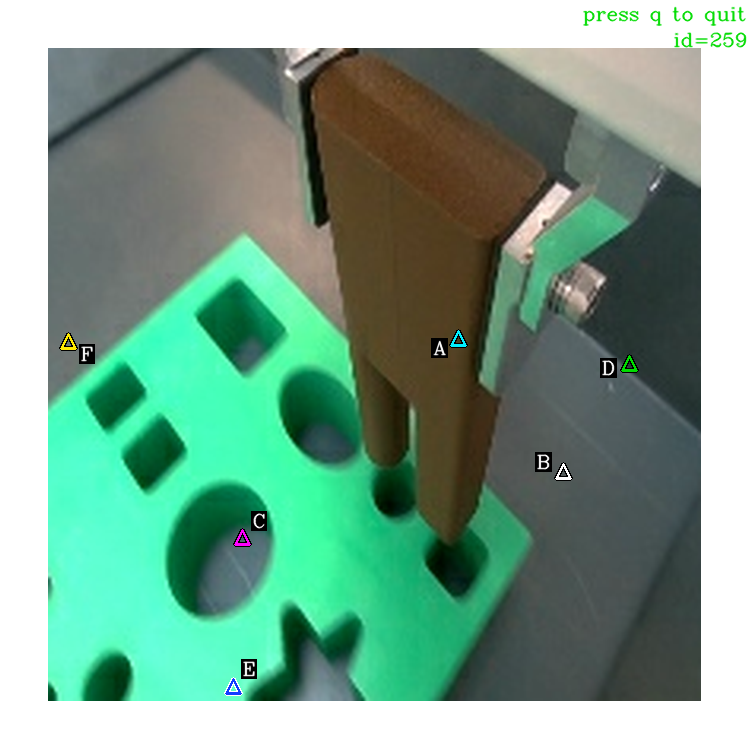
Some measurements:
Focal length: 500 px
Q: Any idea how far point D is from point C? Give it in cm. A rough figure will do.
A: 27
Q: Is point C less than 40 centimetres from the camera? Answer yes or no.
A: yes
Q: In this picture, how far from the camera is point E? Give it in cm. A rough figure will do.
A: 22
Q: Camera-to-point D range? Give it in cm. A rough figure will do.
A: 34
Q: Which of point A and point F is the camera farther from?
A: point F
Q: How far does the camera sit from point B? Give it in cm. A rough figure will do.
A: 31
